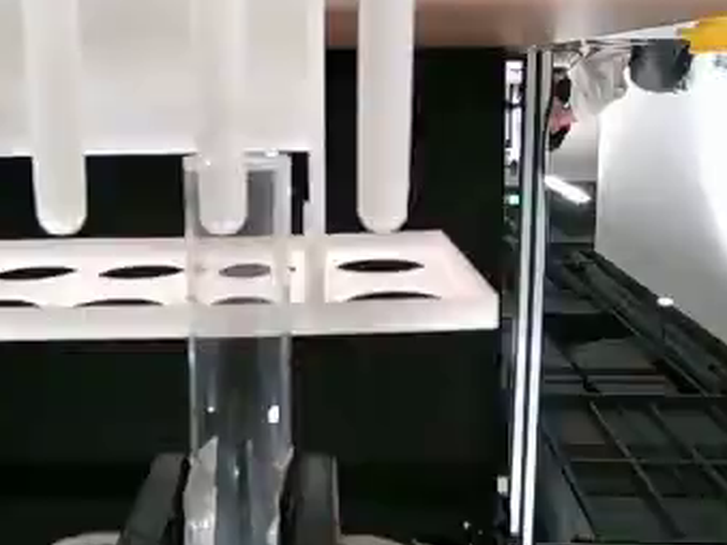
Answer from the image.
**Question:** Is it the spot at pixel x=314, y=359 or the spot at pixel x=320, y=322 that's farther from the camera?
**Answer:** the spot at pixel x=314, y=359

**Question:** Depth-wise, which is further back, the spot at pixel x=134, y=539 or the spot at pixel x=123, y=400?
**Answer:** the spot at pixel x=123, y=400

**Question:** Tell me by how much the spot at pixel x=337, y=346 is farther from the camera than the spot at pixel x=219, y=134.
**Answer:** 1.32m

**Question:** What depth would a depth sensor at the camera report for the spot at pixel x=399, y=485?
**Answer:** 1.52m

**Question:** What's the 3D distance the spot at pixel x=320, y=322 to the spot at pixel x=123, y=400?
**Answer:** 1.38m

